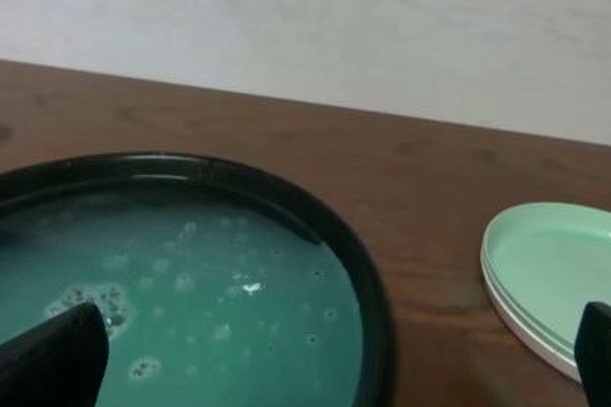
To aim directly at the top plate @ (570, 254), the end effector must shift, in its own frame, down.
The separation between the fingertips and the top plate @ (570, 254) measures 35.3 cm.
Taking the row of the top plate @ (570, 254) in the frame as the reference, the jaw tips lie below it.
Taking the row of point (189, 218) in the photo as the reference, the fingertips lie below it.
